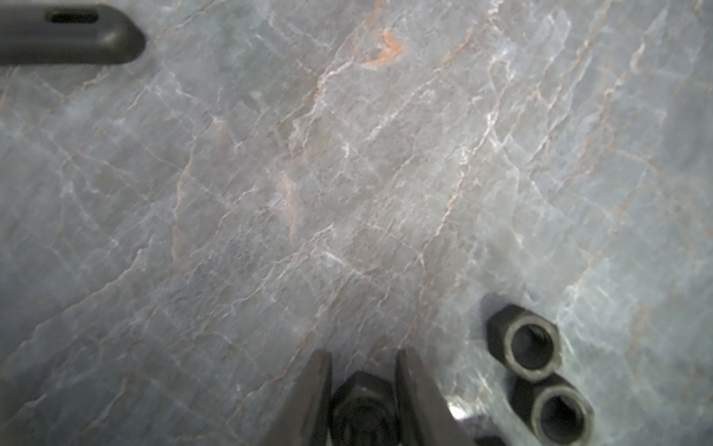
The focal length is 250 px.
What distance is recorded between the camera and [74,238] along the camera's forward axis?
4.20 inches

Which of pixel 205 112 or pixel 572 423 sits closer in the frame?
pixel 572 423

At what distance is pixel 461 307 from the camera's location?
0.328 feet

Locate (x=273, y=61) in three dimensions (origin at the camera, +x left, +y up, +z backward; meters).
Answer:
(0.039, 0.067, -0.113)

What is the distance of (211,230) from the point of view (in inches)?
4.16

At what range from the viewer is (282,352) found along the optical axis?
100mm

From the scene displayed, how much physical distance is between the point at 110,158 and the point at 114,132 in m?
0.011

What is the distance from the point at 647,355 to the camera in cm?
9.7

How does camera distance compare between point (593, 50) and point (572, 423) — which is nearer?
point (572, 423)

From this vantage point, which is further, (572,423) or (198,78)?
(198,78)

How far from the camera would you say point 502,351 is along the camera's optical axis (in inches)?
3.51

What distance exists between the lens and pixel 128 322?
103 millimetres

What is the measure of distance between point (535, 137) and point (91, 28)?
19.2cm

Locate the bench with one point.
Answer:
(347,173)

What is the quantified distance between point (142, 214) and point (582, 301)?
0.185 meters

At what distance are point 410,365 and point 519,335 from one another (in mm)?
46

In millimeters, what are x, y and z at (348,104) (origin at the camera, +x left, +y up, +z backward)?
(5, 47, -110)

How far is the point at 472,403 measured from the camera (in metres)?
0.096
